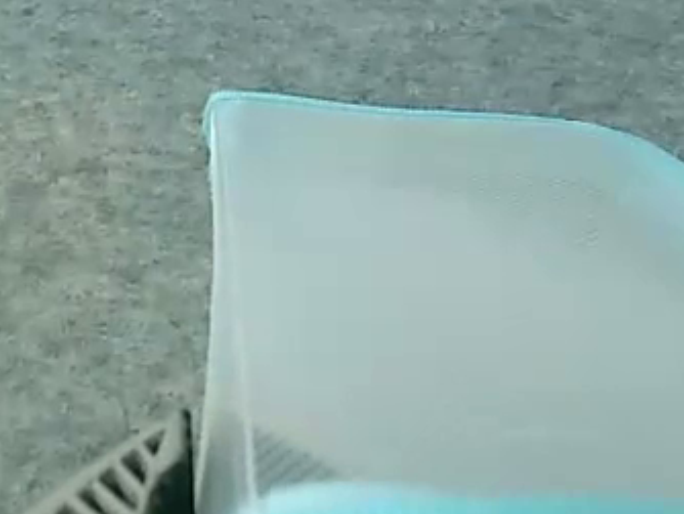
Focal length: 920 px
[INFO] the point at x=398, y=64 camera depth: 0.323 m.
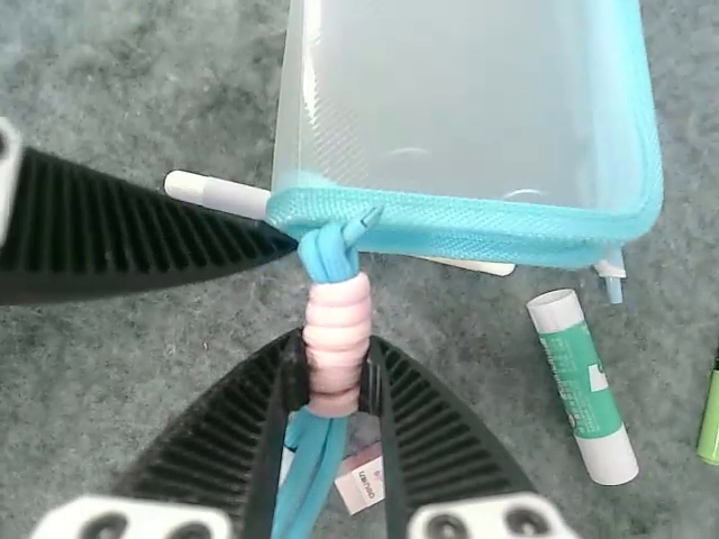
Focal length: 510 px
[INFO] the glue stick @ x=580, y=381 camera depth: 0.204 m.
